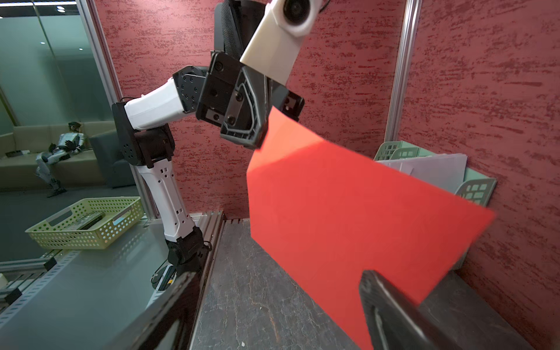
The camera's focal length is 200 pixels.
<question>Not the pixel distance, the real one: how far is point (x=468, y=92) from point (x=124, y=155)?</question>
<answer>The Euclidean distance from point (x=468, y=92) to point (x=124, y=155) measures 86.0cm.</answer>
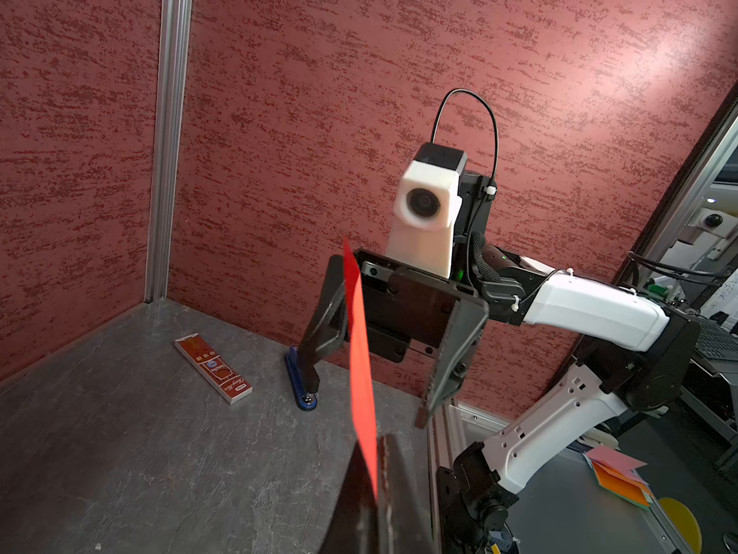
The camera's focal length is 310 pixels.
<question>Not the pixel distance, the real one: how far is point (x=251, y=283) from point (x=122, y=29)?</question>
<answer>The Euclidean distance from point (x=251, y=283) to point (x=122, y=29) measures 49.0cm.</answer>
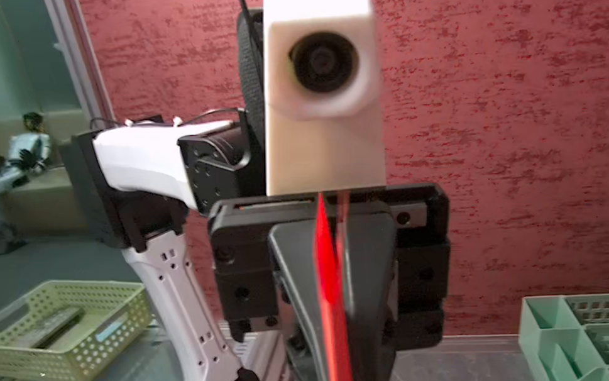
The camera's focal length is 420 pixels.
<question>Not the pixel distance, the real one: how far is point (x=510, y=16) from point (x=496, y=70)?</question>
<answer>The Euclidean distance from point (x=510, y=16) to point (x=496, y=70) measures 6.9cm.</answer>
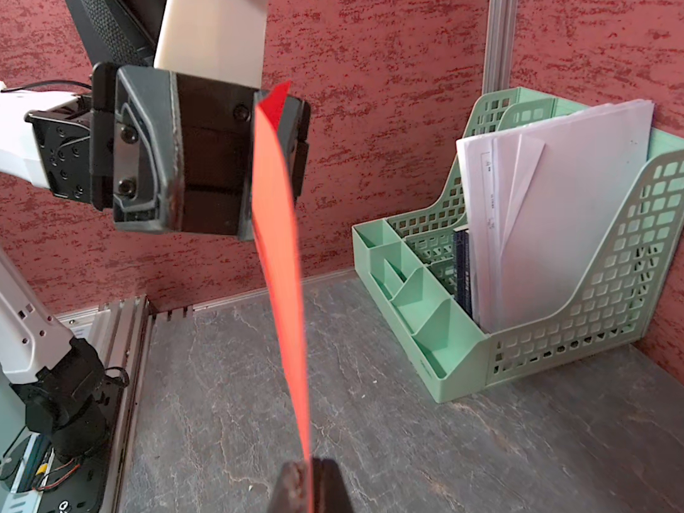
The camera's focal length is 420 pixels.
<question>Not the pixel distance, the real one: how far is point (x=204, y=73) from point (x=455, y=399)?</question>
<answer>The Euclidean distance from point (x=204, y=73) to point (x=455, y=399) measures 51.4cm.</answer>
